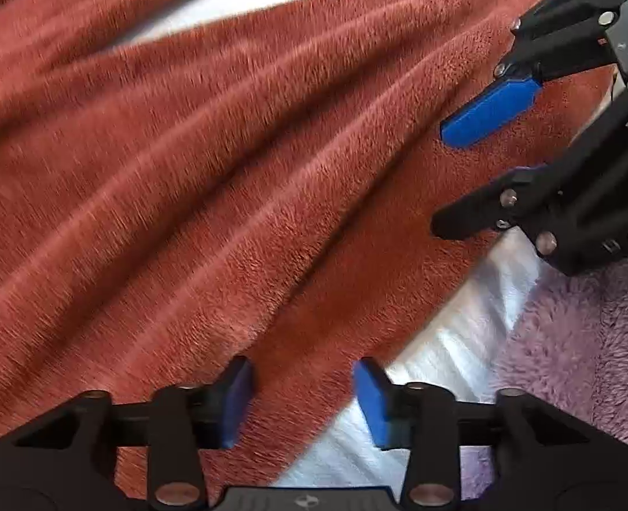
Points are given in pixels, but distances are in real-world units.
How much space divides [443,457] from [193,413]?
2.20 inches

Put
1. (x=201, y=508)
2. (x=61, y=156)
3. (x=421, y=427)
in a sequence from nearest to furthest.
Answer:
(x=201, y=508) < (x=421, y=427) < (x=61, y=156)

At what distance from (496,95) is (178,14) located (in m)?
0.168

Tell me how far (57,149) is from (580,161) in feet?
0.651

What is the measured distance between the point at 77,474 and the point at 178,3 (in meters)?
0.235

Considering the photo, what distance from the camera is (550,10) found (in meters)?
0.150

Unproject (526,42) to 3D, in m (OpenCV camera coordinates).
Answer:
(0.095, -0.095, 0.161)

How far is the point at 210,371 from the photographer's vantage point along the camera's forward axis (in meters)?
0.141

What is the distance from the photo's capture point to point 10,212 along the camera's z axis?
0.487 feet

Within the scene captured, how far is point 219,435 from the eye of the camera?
0.298 ft

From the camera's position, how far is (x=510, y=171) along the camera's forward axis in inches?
5.58

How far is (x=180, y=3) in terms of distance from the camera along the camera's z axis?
0.208m

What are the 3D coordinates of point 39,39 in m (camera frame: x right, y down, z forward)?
(-0.147, -0.118, 0.180)

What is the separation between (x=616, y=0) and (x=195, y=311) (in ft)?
0.655

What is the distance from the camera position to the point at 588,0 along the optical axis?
12.8cm

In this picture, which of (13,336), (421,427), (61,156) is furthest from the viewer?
(61,156)

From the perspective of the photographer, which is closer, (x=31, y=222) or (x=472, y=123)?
(x=31, y=222)

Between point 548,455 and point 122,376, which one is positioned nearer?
point 548,455

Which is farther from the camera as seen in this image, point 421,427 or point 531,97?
point 531,97

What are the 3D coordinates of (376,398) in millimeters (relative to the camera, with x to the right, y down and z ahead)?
(16, 36, 105)

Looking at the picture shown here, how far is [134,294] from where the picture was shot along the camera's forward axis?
0.501 feet

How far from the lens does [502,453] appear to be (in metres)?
0.076

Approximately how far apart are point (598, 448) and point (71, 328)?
16.2 cm
